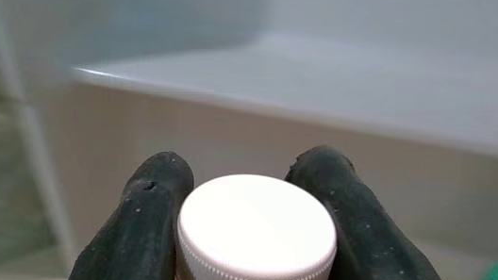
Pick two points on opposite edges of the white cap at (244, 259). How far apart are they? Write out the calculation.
Real span ≈ 2.6 cm
Opposite edges: (178, 256), (331, 263)
Span in the image = sqrt((331 - 178)^2 + (263 - 256)^2) = 153 px
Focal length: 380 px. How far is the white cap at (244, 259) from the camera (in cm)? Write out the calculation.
Depth = focal length * real span / span in the image = 380 * 2.6 / 153 = 6.5 cm
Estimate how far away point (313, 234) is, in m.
0.065
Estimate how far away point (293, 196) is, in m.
0.073
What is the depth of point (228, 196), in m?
0.073
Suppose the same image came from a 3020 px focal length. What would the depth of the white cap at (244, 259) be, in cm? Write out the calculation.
Depth = focal length * real span / span in the image = 3020 * 2.6 / 153 = 51.3 cm
